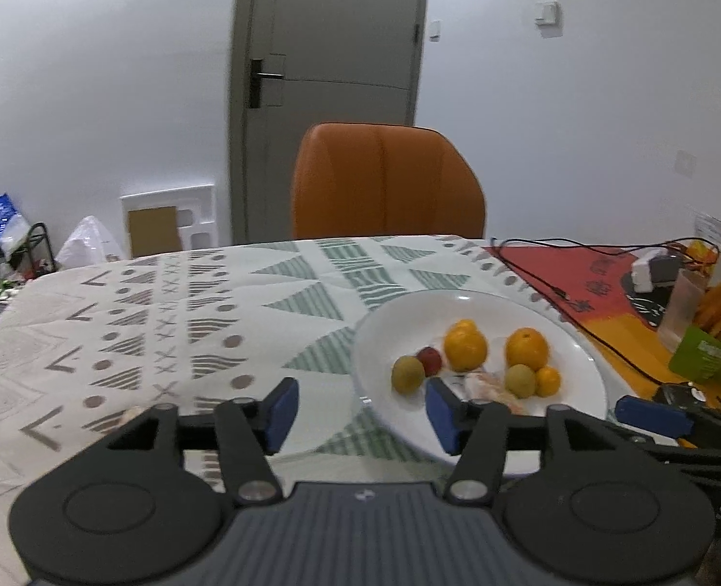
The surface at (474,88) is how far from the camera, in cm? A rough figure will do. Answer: Roughly 117 centimeters from the viewpoint.
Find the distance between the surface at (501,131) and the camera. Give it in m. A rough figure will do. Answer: 1.09 meters from the camera.
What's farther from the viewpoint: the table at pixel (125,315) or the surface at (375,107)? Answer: Probably the surface at (375,107).
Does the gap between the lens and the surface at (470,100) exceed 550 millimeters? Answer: Yep.
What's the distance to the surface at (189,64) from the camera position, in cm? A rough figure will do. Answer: About 118 centimeters from the camera.
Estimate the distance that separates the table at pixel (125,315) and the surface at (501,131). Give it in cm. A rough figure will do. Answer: It's about 121 centimeters.
